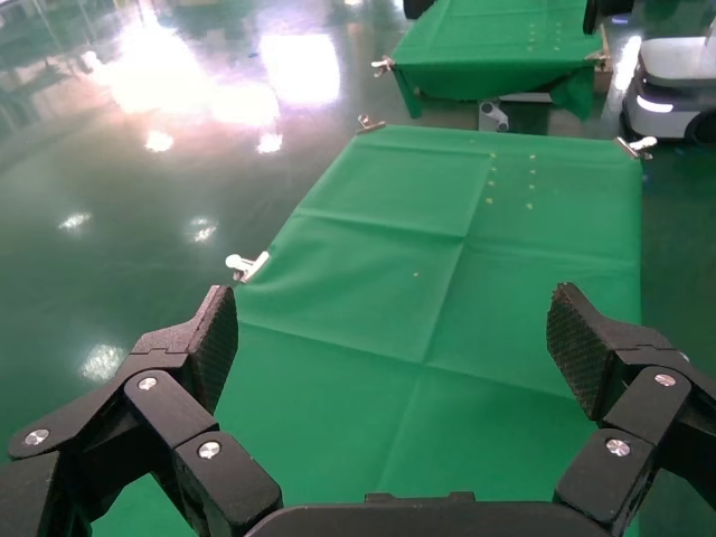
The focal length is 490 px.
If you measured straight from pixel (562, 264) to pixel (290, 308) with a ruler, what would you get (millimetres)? 409 millimetres
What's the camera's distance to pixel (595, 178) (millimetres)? 867 millimetres
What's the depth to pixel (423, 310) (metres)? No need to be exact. 0.69 metres
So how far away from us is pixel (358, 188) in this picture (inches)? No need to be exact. 36 inches
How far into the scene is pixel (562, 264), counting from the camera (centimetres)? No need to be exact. 73 centimetres
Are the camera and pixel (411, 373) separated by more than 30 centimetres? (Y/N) Y
